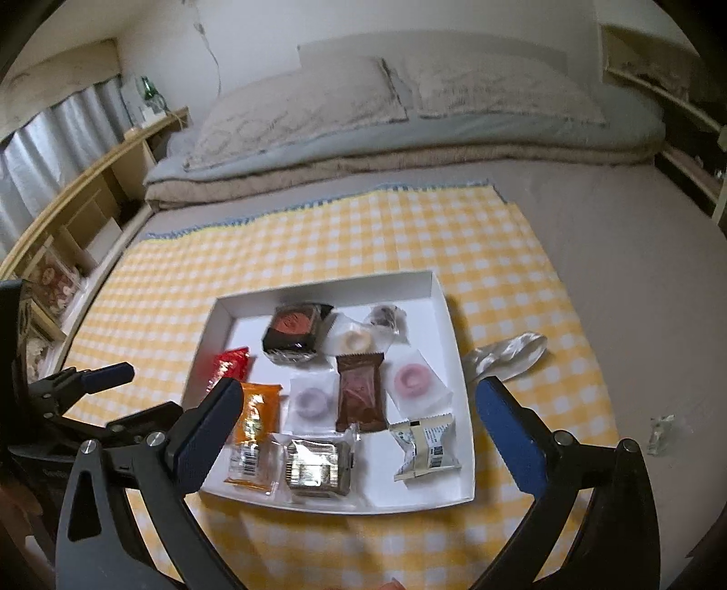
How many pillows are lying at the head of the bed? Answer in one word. Two
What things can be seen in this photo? A white box of wrapped treats, a checked cloth, a bed with pillows, wooden shelves, a curtain, a green bottle and a dark gripper.
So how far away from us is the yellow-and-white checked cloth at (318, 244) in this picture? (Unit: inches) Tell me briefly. Estimated at 18.1 inches.
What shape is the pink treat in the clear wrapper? A round ring
